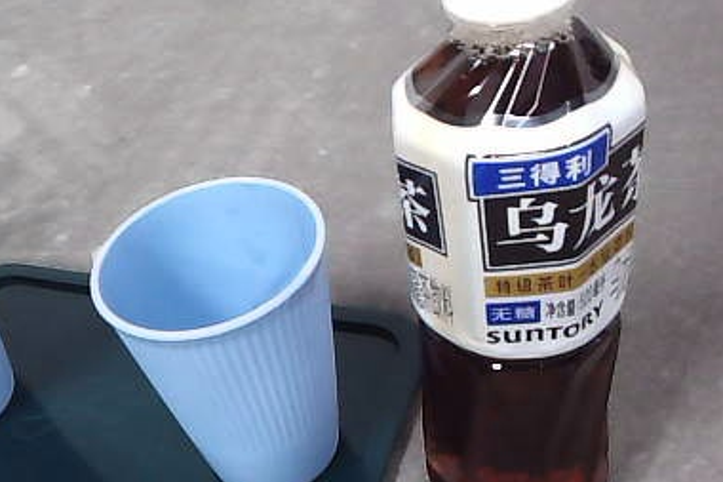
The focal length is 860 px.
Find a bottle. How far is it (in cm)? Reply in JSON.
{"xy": [518, 119], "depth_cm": 19.8}
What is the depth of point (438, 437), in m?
0.300
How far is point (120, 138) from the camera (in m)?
0.567
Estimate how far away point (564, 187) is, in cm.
20.3
